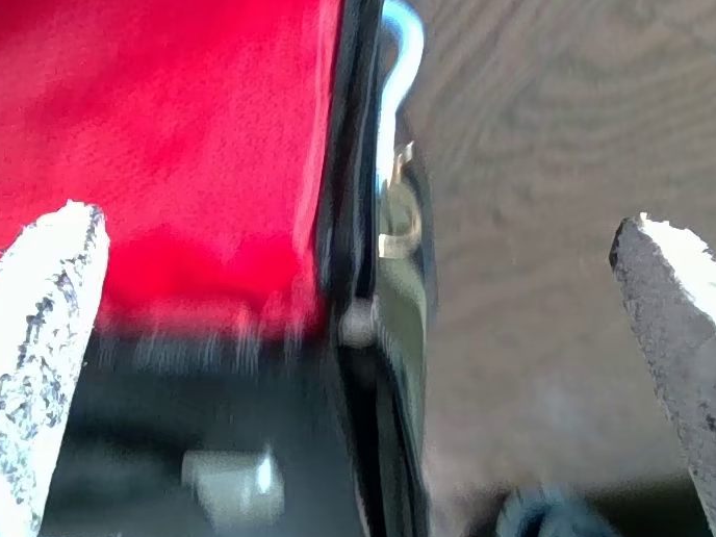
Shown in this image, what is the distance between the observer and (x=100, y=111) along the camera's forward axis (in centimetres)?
18.6

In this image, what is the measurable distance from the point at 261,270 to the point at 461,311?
0.23 metres

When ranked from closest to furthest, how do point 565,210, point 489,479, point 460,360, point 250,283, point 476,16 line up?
point 250,283, point 476,16, point 565,210, point 460,360, point 489,479

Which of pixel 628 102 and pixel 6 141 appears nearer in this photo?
pixel 6 141

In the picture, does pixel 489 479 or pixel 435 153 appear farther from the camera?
pixel 489 479

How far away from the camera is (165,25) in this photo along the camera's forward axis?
7.43 inches

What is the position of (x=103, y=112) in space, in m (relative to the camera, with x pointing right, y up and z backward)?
(-0.072, 0.044, -0.186)

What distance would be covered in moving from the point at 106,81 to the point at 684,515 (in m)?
0.54

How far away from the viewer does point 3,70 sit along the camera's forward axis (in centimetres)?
19.4

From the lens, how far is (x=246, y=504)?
0.850 ft

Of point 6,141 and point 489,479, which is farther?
point 489,479

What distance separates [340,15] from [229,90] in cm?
3.6

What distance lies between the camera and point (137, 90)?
186mm

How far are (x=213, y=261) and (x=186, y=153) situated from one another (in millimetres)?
31

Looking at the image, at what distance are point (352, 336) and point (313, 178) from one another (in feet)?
0.14

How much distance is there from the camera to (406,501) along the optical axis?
0.24 metres

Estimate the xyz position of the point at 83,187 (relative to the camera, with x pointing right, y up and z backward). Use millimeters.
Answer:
(-76, 22, -180)

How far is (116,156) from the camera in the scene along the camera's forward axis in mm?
181

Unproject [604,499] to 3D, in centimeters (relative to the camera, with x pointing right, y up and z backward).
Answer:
(18.6, -17.6, -52.4)

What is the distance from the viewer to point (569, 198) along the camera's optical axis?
1.075 ft

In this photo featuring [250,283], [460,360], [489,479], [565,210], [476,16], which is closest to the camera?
[250,283]

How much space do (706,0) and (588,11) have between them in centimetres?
4.2

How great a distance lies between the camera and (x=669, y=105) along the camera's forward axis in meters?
0.29
